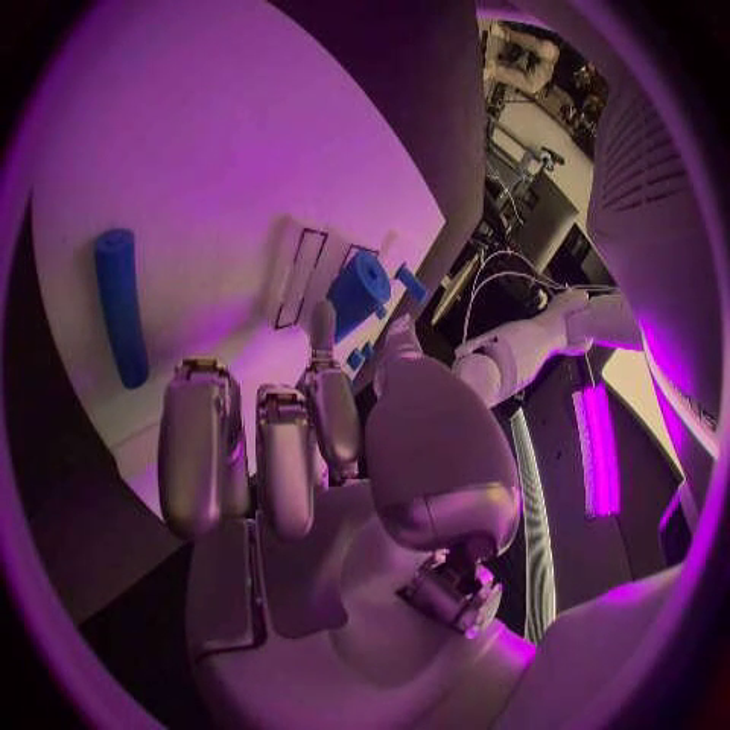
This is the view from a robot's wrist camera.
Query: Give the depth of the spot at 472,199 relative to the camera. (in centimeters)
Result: 33.8 cm
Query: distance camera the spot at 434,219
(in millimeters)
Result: 246 mm
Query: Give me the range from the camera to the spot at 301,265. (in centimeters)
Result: 10.8 cm
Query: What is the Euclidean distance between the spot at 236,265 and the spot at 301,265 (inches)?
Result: 1.4 in
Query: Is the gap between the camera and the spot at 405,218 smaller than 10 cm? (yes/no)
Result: No
